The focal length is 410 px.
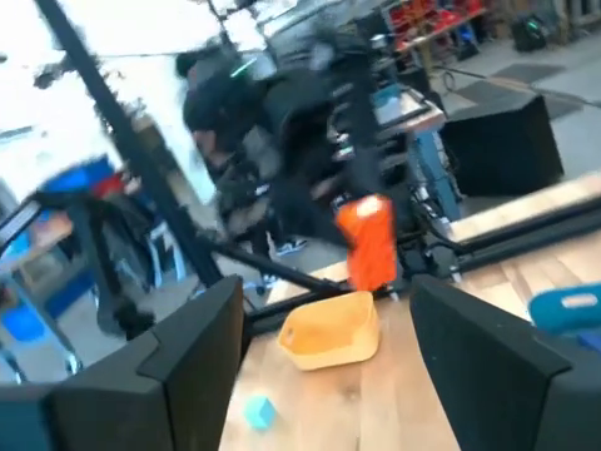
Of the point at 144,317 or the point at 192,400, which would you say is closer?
the point at 192,400

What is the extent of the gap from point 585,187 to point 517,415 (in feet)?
2.642

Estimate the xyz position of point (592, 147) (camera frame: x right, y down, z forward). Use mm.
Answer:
(1895, -507, 2619)

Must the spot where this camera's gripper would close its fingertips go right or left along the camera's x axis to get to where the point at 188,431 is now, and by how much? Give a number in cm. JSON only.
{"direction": "left", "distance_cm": 2.7}

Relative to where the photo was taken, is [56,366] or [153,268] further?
[56,366]

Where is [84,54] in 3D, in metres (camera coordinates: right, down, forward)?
(-0.345, -0.273, 0.637)

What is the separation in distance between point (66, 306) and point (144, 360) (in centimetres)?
374.9

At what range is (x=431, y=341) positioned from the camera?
0.096 m

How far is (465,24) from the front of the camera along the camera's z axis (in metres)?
5.502

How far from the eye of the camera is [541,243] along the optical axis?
25.09 inches

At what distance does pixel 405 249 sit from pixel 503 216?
22.1 centimetres

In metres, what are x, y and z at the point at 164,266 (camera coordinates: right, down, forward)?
(-0.896, 0.268, 2.662)

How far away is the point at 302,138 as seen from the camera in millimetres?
353

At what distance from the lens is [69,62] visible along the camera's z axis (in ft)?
2.083

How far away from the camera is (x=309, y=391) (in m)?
0.592

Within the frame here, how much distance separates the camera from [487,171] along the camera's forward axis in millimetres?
2491

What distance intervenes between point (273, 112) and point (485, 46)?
21.873 feet

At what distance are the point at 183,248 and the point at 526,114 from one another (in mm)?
2181

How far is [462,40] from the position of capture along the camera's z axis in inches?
219.96

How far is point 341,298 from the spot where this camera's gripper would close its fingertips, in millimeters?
558

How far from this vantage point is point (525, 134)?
2240mm

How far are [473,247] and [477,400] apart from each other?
67.5 centimetres

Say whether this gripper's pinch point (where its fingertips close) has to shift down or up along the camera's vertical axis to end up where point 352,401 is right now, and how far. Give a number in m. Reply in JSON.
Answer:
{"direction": "down", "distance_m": 0.215}

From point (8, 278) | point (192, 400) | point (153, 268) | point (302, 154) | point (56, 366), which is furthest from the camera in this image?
point (56, 366)

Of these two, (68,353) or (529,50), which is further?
(529,50)

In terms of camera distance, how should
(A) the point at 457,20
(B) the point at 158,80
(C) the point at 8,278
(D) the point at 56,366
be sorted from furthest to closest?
(A) the point at 457,20, (B) the point at 158,80, (D) the point at 56,366, (C) the point at 8,278

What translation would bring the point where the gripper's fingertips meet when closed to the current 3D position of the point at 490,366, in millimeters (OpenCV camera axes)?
(25, 8, -36)
